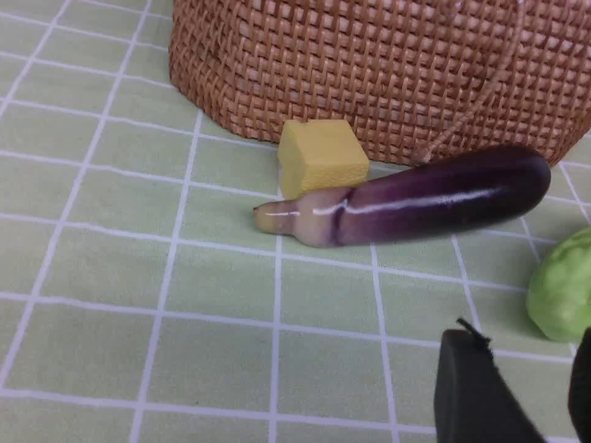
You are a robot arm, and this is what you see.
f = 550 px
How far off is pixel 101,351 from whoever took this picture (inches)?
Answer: 8.0in.
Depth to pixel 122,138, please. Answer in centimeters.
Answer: 28.6cm.
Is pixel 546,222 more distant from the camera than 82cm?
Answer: No.
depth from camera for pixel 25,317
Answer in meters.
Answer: 0.206m.
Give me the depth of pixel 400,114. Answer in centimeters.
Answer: 28.9cm.
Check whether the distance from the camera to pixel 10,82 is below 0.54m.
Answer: Yes.
